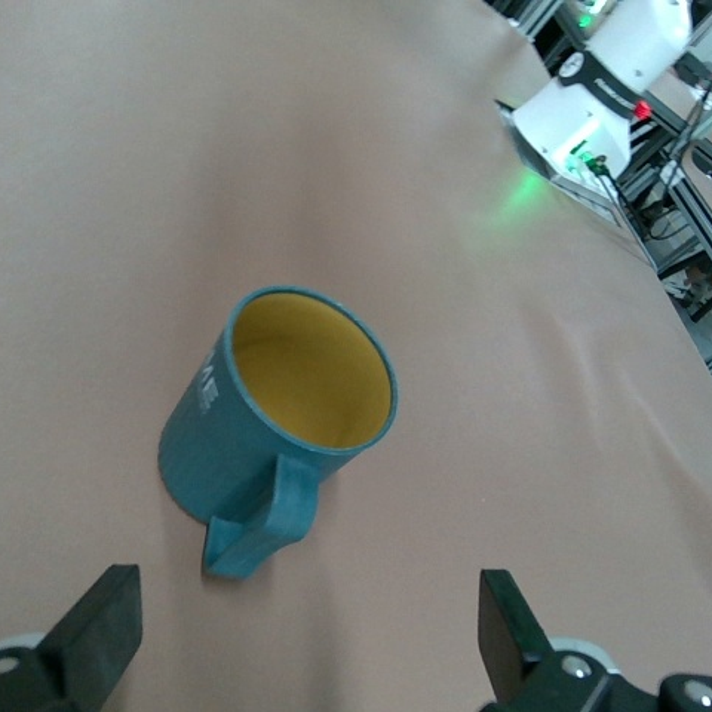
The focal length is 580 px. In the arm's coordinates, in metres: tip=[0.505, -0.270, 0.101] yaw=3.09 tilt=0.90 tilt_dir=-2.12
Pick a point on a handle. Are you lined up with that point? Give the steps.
Handle: at (239, 548)
Spot straight below the gripper: (190, 652)
Offset right in the picture ≈ 0.001 m
Offset up in the picture ≈ 0.031 m
Picture right, in the arm's axes = (cos(yaw), sin(yaw)) = (cos(3.09), sin(3.09)) = (-0.999, 0.052)
Picture up, in the arm's axes = (-sin(yaw), cos(yaw)) = (-0.052, -0.999)
Move = offset right * picture right + offset up * picture up = 0.001 * (-0.999, 0.052) + 0.031 * (-0.052, -0.999) = (-0.003, -0.031) m
Target = tip + move = (0.505, -0.270) + (-0.003, -0.031) = (0.502, -0.301) m
Distance to move = sqrt((-0.003)^2 + (-0.031)^2) = 0.031 m
Lined up (within 0.02 m)? 0.031 >= 0.02, so no
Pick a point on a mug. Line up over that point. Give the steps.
Mug: at (291, 393)
Spot straight below the gripper: (190, 652)
Offset right in the picture ≈ 0.021 m
Offset up in the picture ≈ 0.114 m
Picture right, in the arm's axes = (cos(yaw), sin(yaw)) = (cos(3.09), sin(3.09)) = (-0.999, 0.052)
Picture up, in the arm's axes = (-sin(yaw), cos(yaw)) = (-0.052, -0.999)
Move = offset right * picture right + offset up * picture up = 0.021 * (-0.999, 0.052) + 0.114 * (-0.052, -0.999) = (-0.027, -0.113) m
Target = tip + move = (0.505, -0.270) + (-0.027, -0.113) = (0.478, -0.383) m
Distance to move = sqrt((-0.027)^2 + (-0.113)^2) = 0.116 m
Lined up to begin with (within 0.02 m)? 0.116 >= 0.02, so no
